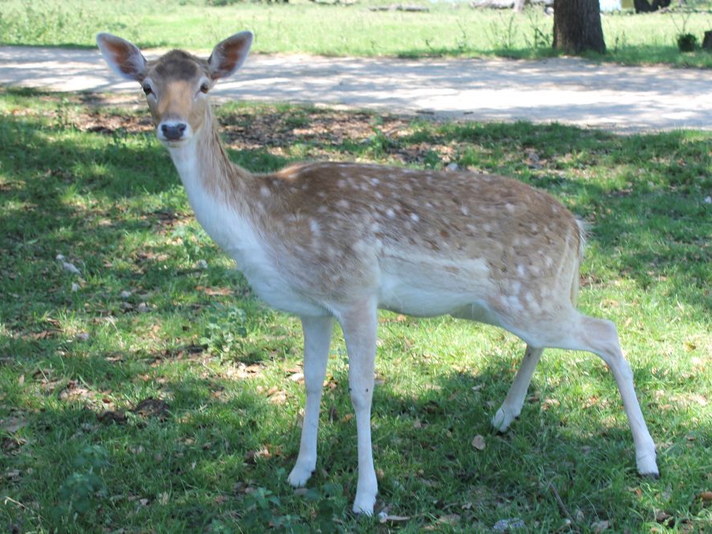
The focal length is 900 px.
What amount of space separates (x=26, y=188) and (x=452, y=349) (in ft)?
15.8

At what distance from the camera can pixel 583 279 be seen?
23.3 feet

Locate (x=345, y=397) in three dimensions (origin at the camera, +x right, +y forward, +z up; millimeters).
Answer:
(-67, 5595, -811)

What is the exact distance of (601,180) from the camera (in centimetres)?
921

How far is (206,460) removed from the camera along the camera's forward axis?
491 centimetres

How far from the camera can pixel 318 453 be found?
5030mm

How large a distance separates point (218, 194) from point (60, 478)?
1716mm

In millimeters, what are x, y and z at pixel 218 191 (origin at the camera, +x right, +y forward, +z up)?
(-675, 4434, 372)

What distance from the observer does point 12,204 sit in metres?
8.38

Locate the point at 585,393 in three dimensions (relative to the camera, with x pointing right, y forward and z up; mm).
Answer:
(1384, 5398, -761)

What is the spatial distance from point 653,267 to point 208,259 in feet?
12.0

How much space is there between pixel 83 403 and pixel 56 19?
2130 cm

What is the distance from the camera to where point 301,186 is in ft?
15.3

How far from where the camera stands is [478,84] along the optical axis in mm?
14720

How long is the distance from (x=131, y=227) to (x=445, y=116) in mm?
5209

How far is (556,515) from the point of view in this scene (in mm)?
4325

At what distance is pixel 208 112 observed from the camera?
4.55m

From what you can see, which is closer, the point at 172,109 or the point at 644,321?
the point at 172,109

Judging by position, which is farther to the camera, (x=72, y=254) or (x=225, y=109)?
(x=225, y=109)

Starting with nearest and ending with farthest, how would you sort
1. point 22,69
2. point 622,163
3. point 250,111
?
1. point 622,163
2. point 250,111
3. point 22,69

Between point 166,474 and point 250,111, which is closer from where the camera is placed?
point 166,474

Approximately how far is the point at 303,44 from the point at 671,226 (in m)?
13.8

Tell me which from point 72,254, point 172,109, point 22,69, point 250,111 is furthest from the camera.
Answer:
point 22,69
